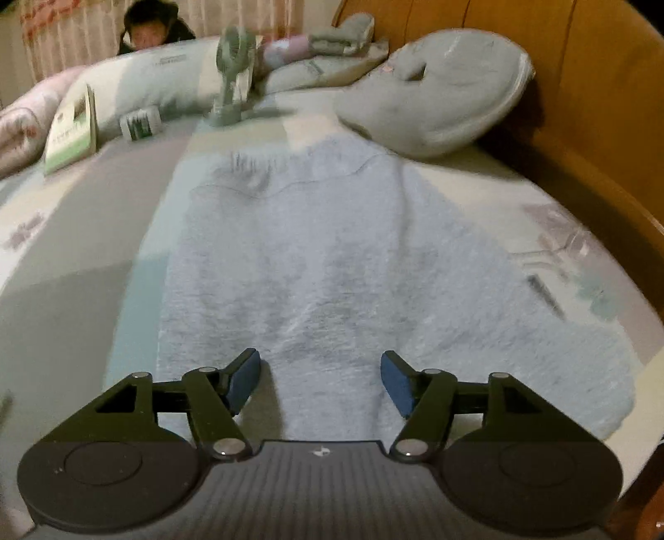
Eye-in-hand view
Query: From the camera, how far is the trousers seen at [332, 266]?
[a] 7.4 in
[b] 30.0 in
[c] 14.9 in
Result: a
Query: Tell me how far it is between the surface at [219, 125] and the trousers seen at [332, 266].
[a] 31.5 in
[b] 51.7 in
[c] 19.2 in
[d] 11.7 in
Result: c
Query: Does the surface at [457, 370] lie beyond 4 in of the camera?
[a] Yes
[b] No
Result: a
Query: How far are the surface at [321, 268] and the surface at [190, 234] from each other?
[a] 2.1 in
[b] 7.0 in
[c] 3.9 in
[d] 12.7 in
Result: c
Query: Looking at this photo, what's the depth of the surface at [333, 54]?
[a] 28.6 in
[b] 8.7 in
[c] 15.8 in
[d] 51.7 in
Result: a
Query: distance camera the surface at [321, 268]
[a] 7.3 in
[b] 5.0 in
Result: a
